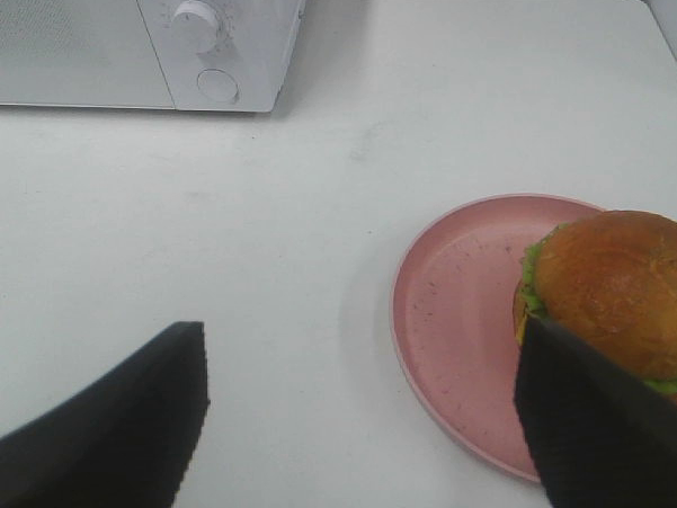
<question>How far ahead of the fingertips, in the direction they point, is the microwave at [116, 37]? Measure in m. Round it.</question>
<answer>Approx. 0.40 m.</answer>
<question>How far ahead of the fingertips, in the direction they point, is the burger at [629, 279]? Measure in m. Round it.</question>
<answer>Approx. 0.16 m.</answer>
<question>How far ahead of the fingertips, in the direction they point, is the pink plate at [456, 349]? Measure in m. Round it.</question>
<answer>Approx. 0.22 m.</answer>
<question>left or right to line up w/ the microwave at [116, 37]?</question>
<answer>Hmm, left.</answer>
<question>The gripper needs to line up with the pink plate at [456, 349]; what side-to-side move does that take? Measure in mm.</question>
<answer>Best guess: 70 mm right.</answer>
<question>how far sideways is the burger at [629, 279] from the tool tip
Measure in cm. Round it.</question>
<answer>Just about 14 cm right.</answer>
